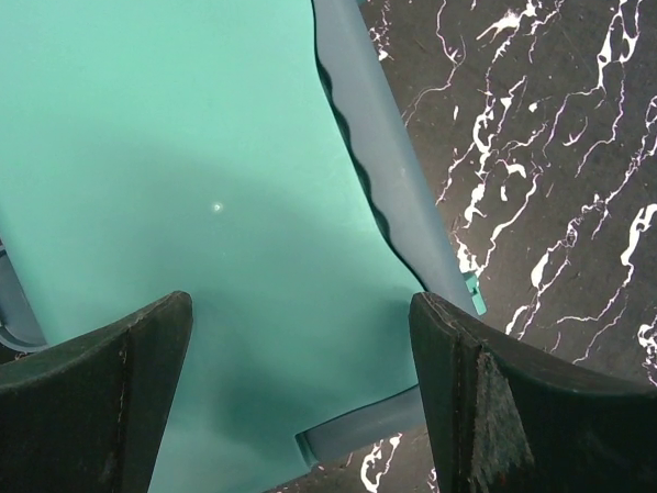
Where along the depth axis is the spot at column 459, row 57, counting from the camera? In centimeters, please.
31.5 centimeters
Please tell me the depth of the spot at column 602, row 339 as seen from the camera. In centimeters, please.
32.9 centimeters
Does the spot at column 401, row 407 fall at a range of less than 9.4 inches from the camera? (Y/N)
Y
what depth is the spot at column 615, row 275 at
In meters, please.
0.329 meters
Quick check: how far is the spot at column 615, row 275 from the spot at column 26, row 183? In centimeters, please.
37.4 centimeters
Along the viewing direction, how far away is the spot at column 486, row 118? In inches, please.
12.5 inches
